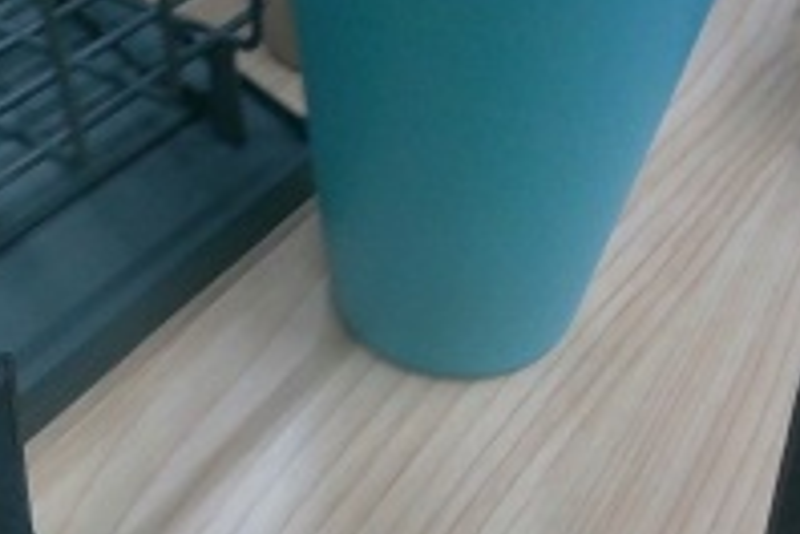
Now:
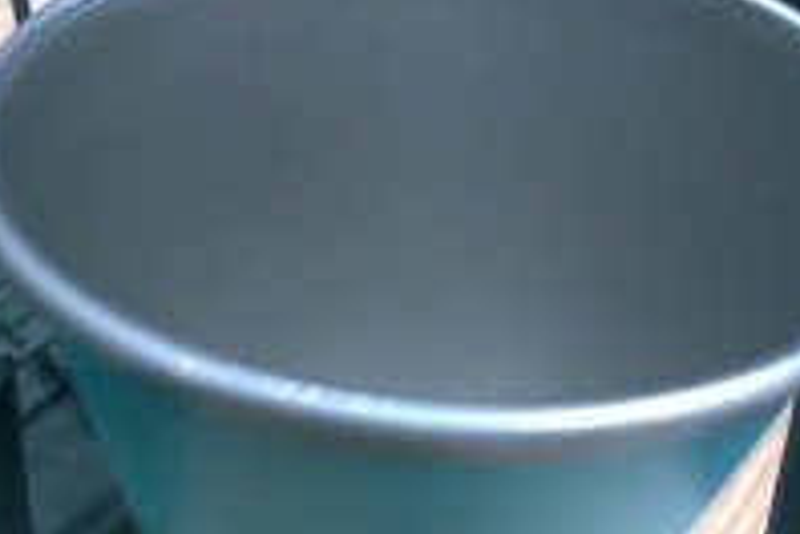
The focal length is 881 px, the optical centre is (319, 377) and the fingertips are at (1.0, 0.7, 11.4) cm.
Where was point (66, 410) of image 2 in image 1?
[201, 128]
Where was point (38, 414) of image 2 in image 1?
[171, 135]
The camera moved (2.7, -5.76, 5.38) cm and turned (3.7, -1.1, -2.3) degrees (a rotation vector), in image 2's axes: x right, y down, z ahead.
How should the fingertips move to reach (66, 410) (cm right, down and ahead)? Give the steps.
In image 1: (201, 128)
Lens distortion: small
Corrected for the turn = (201, 128) rotated by (-3.7, 1.1, 2.3) degrees = (229, 185)
Disparity in y = 185 - 410 = -225 px
Pixels from centre = 185 - 377 = -192 px
Depth = (focal length * move down - pixels from centre * move ahead) / disparity = (881 * (-5.76) - (-192) * 5.38) / (-225) = (-5074.56 - (-1032.96)) / (-225) = -4041.6 / (-225) = 18.0 cm
Right of the camera = (x - centre x) * depth / focal length = (66 - 319) * 18.0 / 881 = -5.2 cm
Down from the camera = (y - centre y) * depth / focal length = (410 - 377) * 18.0 / 881 = 0.7 cm
Offset = (right, down, depth) - fingertips = (-5.2, 0.7, 18.0) - (1.0, 0.7, 11.4) = (-6.2, 0.0, 6.6) cm
Is that point where the fingertips would close? no
